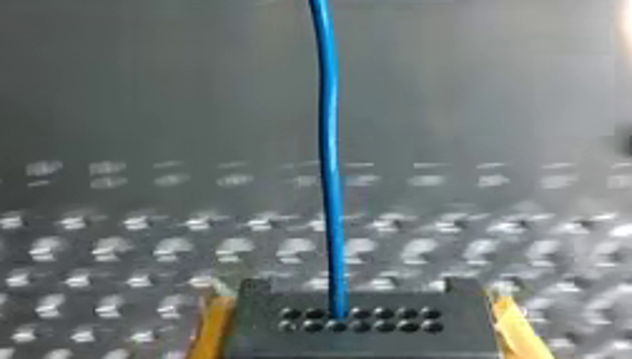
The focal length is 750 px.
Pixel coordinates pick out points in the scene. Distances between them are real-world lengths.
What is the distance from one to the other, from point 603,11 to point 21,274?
0.20 metres

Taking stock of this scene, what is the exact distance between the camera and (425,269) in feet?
0.79

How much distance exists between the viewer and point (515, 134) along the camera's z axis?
0.747 ft

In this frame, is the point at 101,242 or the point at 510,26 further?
the point at 101,242

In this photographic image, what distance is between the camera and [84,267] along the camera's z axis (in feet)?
0.82

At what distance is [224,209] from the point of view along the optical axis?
24.1cm

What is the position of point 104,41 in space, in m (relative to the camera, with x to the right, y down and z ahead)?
(-0.062, -0.041, 0.229)

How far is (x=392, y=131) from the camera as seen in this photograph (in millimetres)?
230

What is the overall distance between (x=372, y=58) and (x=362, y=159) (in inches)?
1.21

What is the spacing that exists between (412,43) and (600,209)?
0.08 m

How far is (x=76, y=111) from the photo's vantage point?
0.23 m

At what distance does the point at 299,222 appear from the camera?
24.0cm

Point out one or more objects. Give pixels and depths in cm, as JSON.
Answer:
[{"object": "perforated table", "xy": [63, 71], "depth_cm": 23.2}]

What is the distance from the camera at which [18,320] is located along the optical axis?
0.838 ft

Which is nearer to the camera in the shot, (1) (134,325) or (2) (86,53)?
(2) (86,53)

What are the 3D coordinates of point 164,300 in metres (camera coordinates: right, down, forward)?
(-0.050, 0.040, 0.250)

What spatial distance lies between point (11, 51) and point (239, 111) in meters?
0.07
